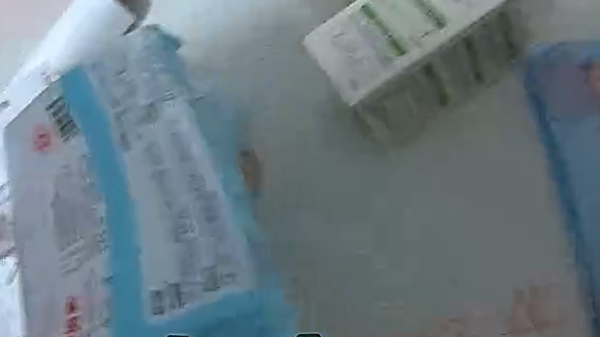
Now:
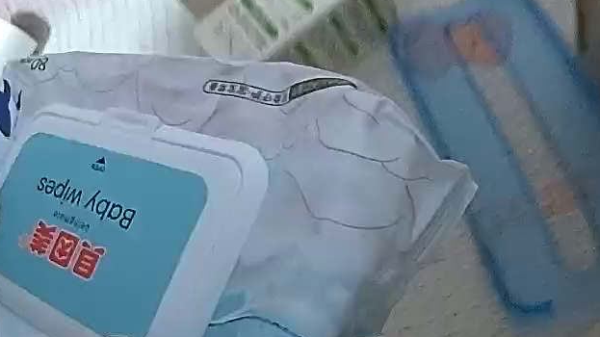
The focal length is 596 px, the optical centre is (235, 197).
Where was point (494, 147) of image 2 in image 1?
out of view
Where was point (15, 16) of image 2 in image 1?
out of view
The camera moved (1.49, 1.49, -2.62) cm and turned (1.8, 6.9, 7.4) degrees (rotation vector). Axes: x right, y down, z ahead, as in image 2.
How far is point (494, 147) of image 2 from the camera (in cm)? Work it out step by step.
Match in image 1: out of view, so can't triangulate
Estimated depth ≈ 23.6 cm
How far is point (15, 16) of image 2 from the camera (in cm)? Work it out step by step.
Match in image 1: out of view, so can't triangulate
Estimated depth ≈ 41.2 cm
